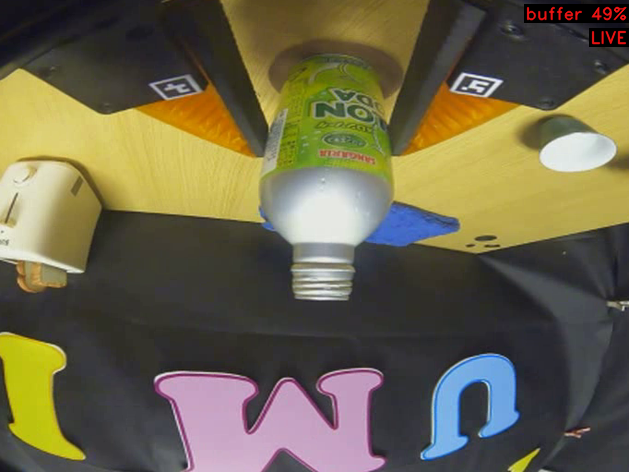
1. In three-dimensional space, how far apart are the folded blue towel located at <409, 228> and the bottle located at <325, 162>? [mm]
approximately 373mm
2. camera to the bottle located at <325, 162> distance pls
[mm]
approximately 109mm
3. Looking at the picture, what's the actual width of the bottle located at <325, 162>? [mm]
approximately 59mm
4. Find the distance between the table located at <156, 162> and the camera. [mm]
approximately 275mm
